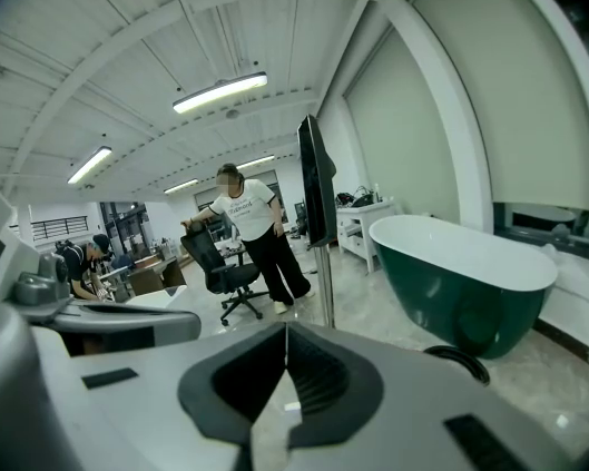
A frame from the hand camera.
The spot at (412, 209) is at a depth of 173 centimetres.
When the spot at (187, 245) and the metal pole at (324, 282) are compared by camera distance, the farther is the spot at (187, 245).
Between the spot at (315, 308) and the spot at (347, 281), the more distant from the lens is the spot at (347, 281).
Between the metal pole at (324, 282) and the spot at (150, 222), the distance is 696 centimetres.
Seen from the camera, the spot at (399, 180) lies further off than the spot at (418, 180) by about 29 centimetres.
